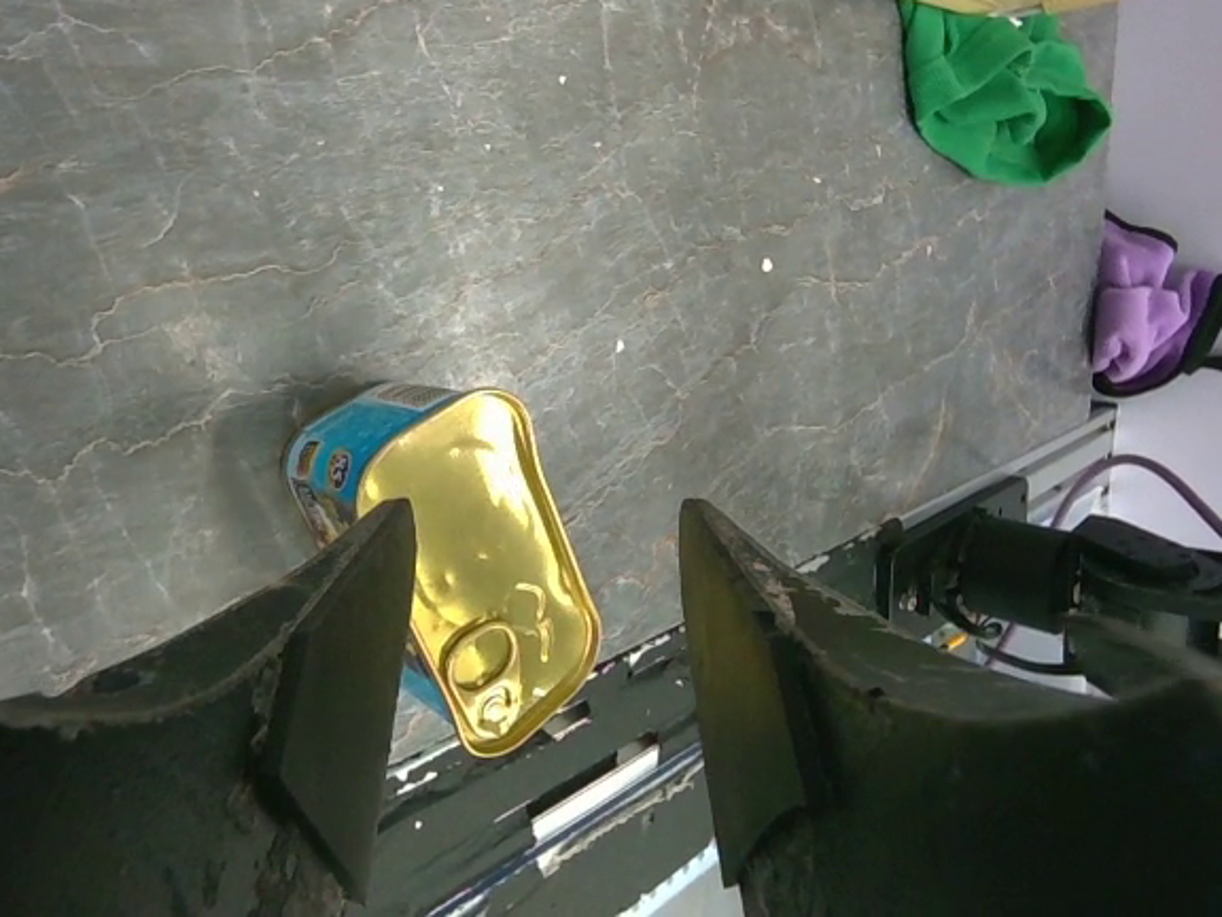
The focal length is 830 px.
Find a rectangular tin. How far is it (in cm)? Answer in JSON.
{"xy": [503, 610], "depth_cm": 22.8}
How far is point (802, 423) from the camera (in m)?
0.40
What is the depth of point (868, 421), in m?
0.45
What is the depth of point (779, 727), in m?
0.08
